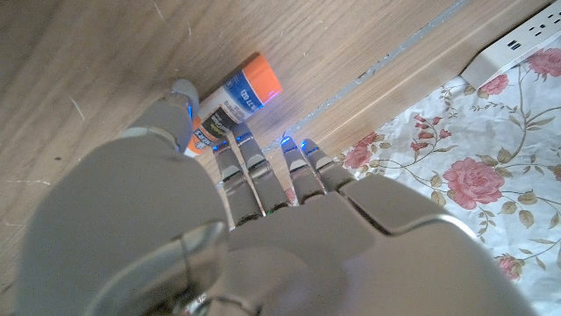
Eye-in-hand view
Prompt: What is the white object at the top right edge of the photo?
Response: A power strip

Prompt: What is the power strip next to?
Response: The power strip is next to the white cloth with pink flowers.

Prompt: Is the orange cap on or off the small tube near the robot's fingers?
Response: The cap is on

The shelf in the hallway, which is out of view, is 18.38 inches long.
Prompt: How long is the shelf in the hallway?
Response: 18.38 inches

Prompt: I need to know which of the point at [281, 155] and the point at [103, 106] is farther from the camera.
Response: the point at [281, 155]

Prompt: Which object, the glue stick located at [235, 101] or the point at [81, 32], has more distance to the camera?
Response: the glue stick located at [235, 101]

